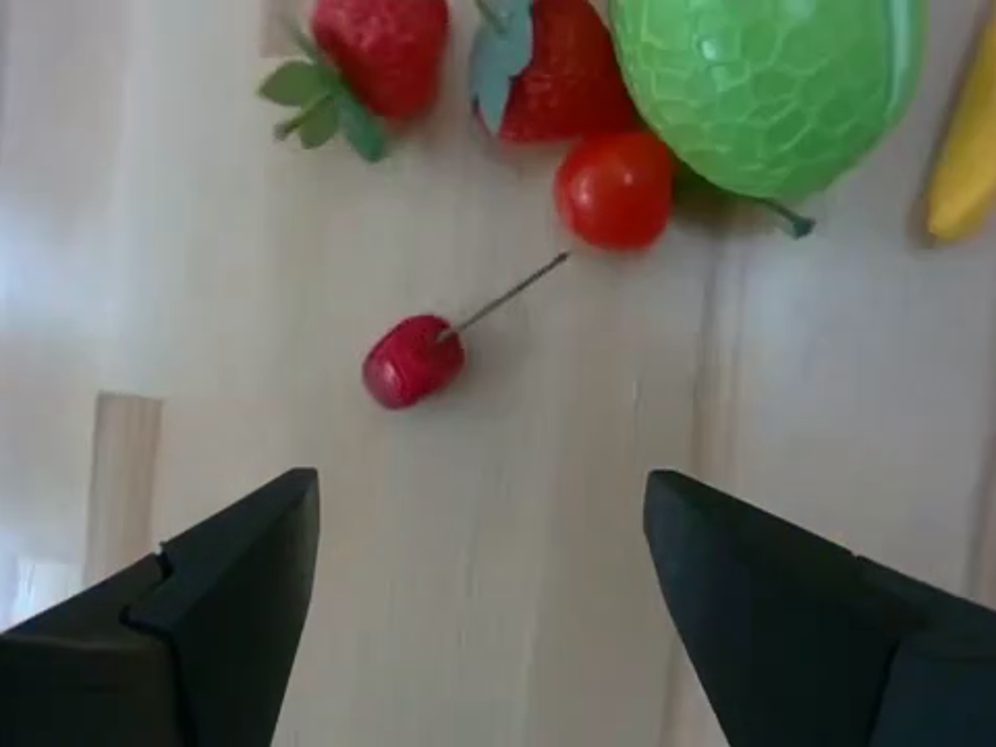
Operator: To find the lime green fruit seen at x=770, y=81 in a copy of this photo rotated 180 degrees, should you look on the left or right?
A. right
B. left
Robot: B
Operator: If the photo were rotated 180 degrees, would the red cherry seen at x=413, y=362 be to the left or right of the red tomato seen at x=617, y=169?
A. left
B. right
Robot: B
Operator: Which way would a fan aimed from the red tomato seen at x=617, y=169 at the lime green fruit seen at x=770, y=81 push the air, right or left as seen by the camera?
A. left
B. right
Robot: B
